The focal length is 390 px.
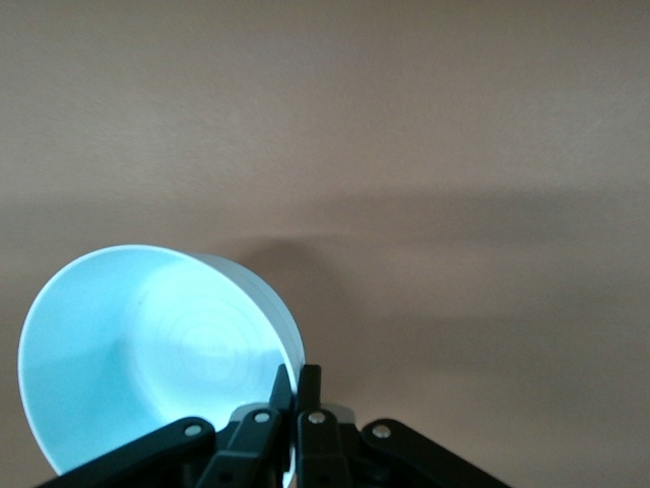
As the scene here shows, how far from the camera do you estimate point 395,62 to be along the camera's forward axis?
0.207m

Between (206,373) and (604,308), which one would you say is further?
(604,308)

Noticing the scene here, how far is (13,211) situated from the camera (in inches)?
9.09

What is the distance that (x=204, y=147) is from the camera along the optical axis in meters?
0.220

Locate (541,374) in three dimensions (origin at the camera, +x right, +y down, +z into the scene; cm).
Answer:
(12.9, 7.8, 23.5)

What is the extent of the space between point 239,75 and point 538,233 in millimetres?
187

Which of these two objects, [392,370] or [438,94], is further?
[392,370]

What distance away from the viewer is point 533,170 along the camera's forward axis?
0.214m

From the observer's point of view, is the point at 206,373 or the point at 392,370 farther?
the point at 392,370

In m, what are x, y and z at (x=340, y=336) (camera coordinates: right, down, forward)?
(0.008, 0.054, 0.236)

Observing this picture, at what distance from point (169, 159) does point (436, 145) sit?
14.9cm

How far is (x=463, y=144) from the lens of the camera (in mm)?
213

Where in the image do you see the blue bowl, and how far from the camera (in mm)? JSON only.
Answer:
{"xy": [152, 347], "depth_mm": 188}

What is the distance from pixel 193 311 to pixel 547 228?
0.638 ft

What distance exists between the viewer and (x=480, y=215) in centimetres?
22.0

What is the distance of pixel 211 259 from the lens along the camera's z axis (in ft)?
0.493

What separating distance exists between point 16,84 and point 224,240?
5.65 inches

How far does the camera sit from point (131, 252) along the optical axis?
0.510 ft
